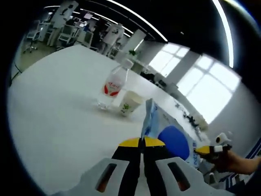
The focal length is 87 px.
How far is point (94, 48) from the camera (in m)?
1.714
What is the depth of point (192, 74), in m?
2.427
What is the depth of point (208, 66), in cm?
198.9
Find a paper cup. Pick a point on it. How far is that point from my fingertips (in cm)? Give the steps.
Where the fingertips would meet: at (137, 134), depth ≈ 12.4 cm
Paper cup: at (128, 102), depth ≈ 29.1 cm
Forward = object depth - fingertip depth = 29.1 - 12.4 = 16.7 cm
Right of the fingertips ≈ -3.2 cm
Down from the fingertips ≈ -4.6 cm
Total distance = √(forward² + right² + down²) = √(16.7² + (-3.2)² + (-4.6)²) = 17.6 cm
